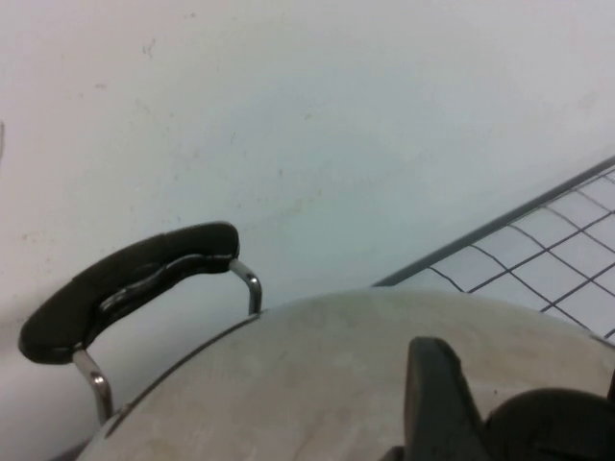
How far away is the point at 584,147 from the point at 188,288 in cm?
45.2

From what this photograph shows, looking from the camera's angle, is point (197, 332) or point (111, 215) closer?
point (111, 215)

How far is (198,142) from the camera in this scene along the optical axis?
29.8cm

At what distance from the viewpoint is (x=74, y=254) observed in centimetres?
28.5

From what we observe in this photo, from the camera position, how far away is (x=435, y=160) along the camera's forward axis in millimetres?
446

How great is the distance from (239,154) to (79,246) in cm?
9.6

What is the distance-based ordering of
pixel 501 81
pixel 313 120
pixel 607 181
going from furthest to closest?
pixel 607 181 > pixel 501 81 > pixel 313 120

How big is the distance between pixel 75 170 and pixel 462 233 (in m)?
0.365

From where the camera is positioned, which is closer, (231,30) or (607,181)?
(231,30)

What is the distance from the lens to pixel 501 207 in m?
0.553

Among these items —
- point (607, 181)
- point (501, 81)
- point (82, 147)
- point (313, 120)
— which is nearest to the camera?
point (82, 147)

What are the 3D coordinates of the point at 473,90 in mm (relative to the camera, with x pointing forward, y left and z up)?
(432, -125, 109)

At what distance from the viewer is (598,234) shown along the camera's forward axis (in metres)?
0.530

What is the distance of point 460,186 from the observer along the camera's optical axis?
1.606ft

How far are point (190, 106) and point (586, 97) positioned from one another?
16.63 inches

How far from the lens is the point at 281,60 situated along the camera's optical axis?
306 mm

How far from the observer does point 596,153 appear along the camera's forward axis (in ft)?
2.065

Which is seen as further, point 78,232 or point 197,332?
point 197,332

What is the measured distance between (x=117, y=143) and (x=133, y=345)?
141 mm

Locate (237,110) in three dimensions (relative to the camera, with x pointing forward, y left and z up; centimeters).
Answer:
(30.4, 3.5, 6.7)

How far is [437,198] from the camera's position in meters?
0.476

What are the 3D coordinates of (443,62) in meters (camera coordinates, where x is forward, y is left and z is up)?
(0.391, -0.094, 0.118)

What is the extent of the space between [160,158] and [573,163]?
474mm
